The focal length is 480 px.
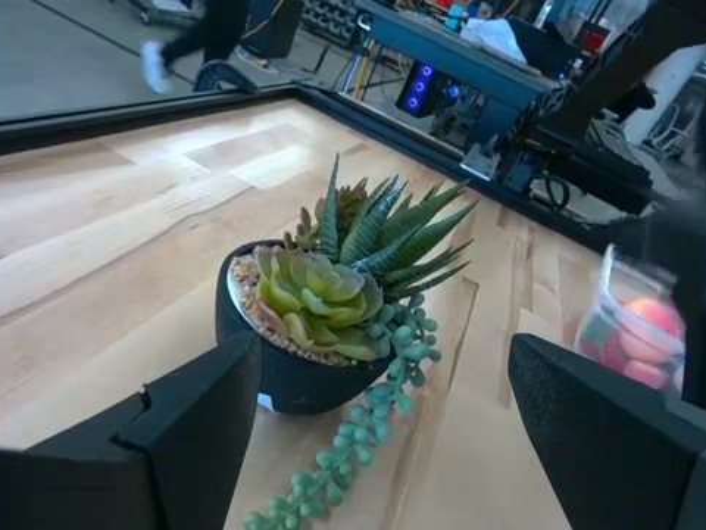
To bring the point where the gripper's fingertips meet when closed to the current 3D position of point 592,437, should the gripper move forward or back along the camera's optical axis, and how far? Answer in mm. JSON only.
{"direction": "back", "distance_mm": 32}

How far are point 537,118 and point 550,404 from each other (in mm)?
629

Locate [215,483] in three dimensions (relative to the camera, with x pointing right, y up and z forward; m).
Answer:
(-0.023, -0.037, 0.079)

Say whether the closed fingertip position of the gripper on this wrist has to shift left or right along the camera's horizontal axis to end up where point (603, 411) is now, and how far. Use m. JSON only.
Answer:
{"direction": "right", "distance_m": 0.031}

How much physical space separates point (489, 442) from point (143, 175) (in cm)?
32.9

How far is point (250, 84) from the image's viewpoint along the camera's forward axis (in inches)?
24.03

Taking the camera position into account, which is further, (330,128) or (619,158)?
(619,158)

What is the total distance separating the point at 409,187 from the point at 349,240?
14.15 inches

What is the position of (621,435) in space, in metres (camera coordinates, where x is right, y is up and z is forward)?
(0.040, -0.025, 0.071)

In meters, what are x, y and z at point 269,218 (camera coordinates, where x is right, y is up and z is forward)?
(-0.071, 0.040, 0.408)

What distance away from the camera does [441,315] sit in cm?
38.4

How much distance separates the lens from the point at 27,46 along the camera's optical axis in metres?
2.41

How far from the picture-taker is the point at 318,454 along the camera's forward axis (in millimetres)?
228

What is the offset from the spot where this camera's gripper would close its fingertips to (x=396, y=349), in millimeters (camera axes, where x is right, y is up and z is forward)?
(13, -22, 125)

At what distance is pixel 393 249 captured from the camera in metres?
0.23

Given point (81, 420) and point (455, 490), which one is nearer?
point (81, 420)

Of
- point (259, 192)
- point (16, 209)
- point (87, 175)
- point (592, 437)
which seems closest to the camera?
point (592, 437)

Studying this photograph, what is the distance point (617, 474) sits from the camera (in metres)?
0.07

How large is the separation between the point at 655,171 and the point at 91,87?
2411 millimetres

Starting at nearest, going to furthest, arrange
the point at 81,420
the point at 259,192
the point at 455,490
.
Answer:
the point at 81,420, the point at 455,490, the point at 259,192

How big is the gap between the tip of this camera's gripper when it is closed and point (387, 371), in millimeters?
132

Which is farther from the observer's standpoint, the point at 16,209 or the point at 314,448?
the point at 16,209

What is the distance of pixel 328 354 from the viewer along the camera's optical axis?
0.21 m

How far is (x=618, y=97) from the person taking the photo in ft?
1.83

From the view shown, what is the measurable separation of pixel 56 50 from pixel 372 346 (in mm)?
3008

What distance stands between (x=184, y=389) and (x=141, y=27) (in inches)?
152.24

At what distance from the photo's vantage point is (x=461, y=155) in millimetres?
734
